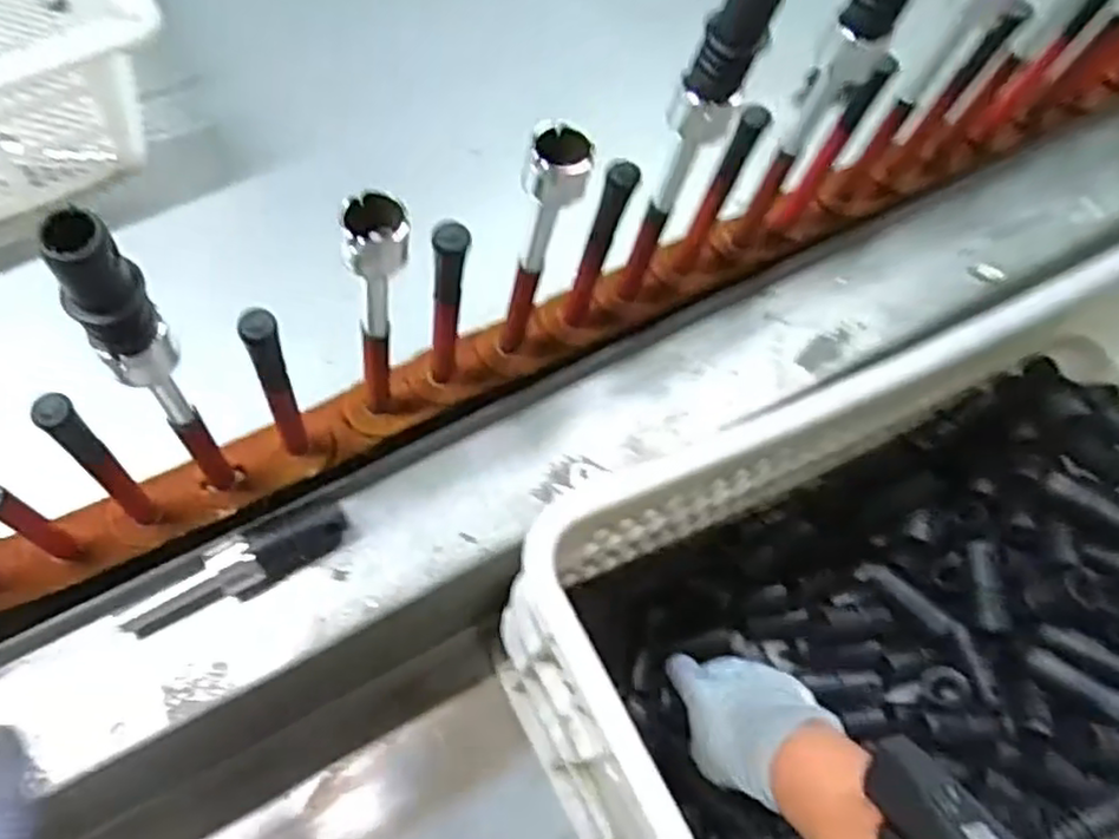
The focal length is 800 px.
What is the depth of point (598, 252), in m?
0.497
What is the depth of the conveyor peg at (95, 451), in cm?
43.4
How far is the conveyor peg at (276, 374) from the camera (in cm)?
44.5
